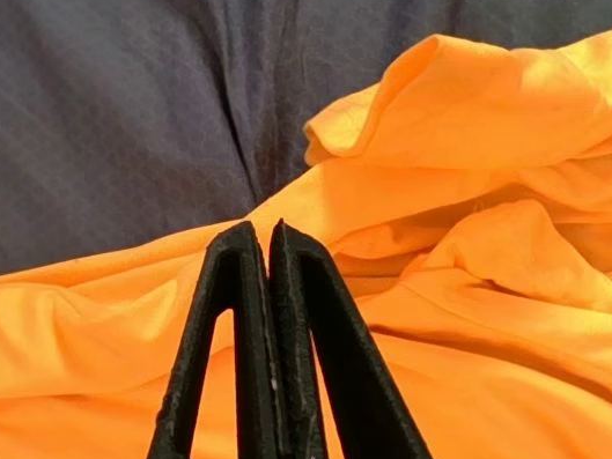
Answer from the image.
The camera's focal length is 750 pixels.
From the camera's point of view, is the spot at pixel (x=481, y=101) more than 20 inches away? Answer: no
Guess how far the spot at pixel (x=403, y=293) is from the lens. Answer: 11.0 inches from the camera.
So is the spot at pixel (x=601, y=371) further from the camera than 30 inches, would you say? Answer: no
